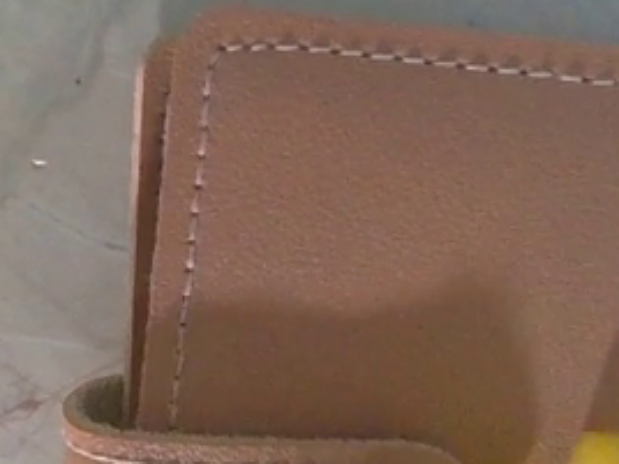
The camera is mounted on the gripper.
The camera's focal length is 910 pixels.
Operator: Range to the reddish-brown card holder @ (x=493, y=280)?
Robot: roughly 9.3 centimetres
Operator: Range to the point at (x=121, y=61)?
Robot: roughly 10.1 centimetres
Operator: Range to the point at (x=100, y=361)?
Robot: roughly 11.2 centimetres
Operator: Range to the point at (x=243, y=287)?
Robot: roughly 9.1 centimetres
